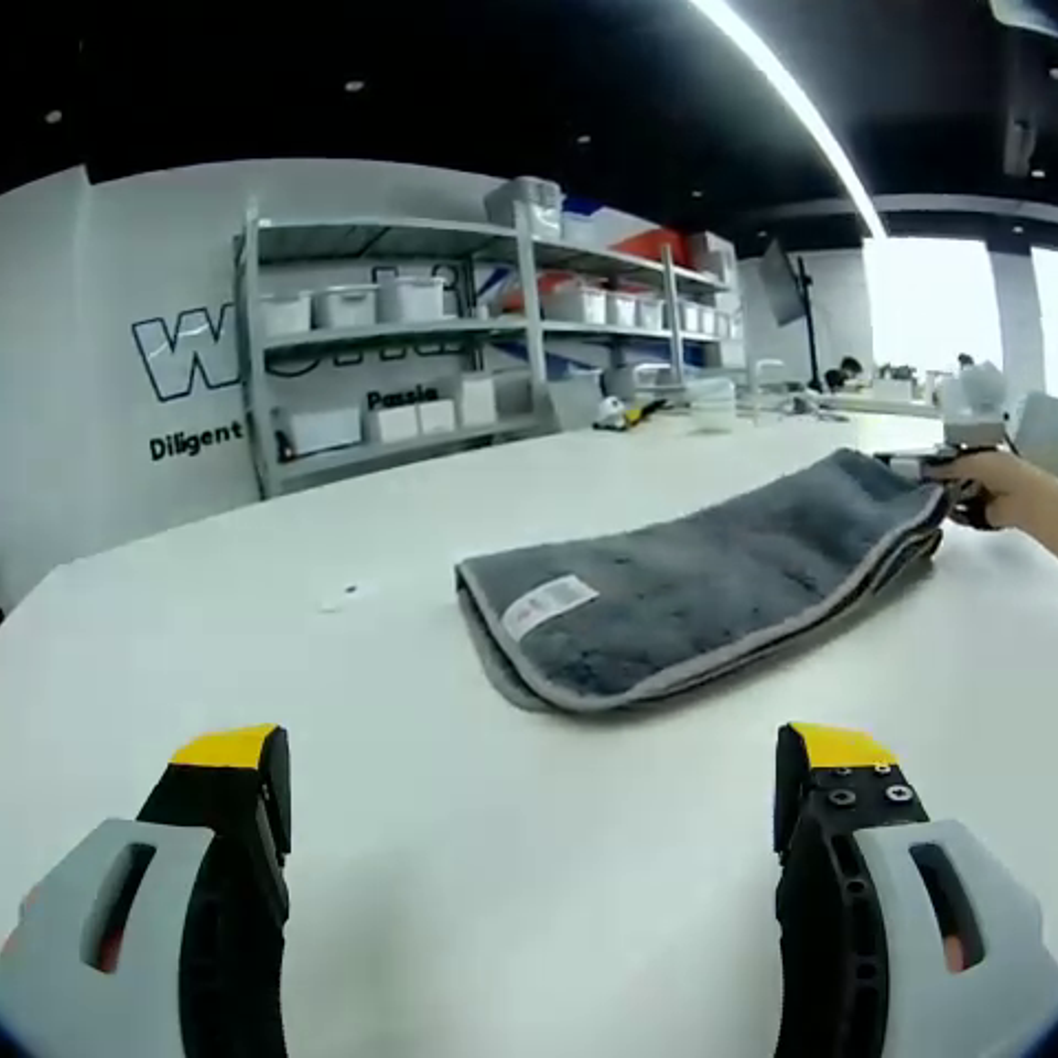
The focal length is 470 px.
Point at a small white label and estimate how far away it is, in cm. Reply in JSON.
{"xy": [549, 602], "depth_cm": 24.3}
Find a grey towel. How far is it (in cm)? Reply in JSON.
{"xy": [710, 576], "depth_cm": 24.5}
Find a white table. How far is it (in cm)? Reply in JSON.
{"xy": [256, 660], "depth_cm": 25.3}
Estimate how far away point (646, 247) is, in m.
4.042
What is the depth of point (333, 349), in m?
2.286
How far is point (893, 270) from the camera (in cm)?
400.3
